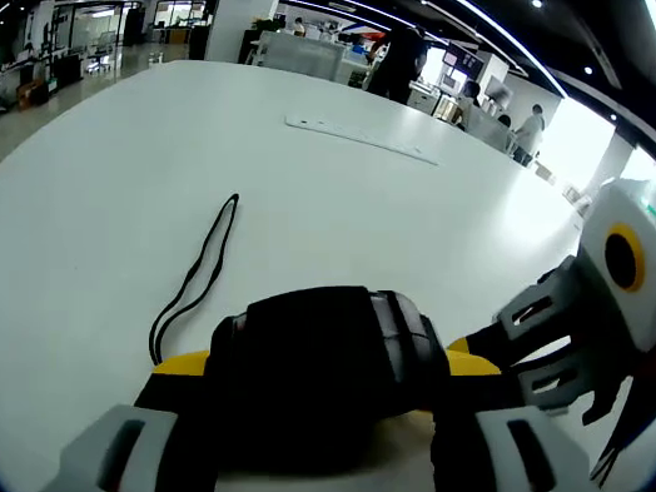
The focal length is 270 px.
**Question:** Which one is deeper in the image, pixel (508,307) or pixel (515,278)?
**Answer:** pixel (515,278)

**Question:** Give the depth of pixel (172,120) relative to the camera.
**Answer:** 29.3 centimetres

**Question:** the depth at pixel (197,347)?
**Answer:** 12.2 centimetres

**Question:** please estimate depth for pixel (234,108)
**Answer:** 37.8 centimetres

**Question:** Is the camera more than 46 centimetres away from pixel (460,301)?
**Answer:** no

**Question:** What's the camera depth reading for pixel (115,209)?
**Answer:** 16.2 centimetres

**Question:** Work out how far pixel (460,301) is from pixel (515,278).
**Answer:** 13.1 centimetres

